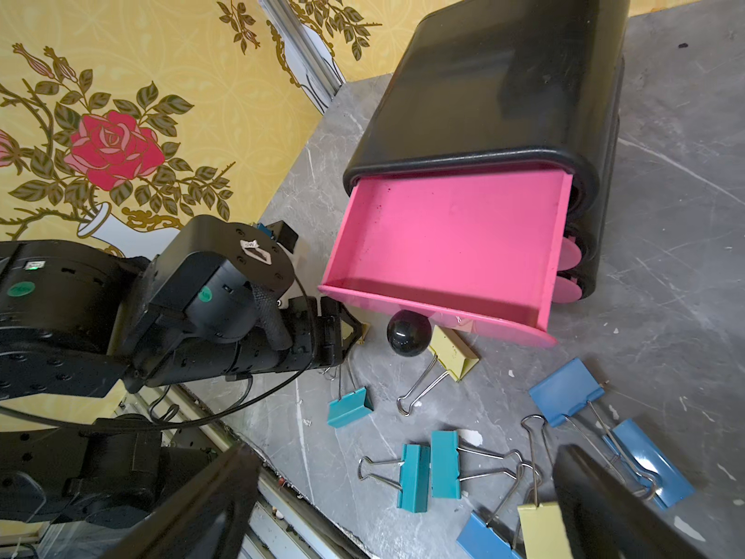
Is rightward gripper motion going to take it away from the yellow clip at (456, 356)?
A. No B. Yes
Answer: A
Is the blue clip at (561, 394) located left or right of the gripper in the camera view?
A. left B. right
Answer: B
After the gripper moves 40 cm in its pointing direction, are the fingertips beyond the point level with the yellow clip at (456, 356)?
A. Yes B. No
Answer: A
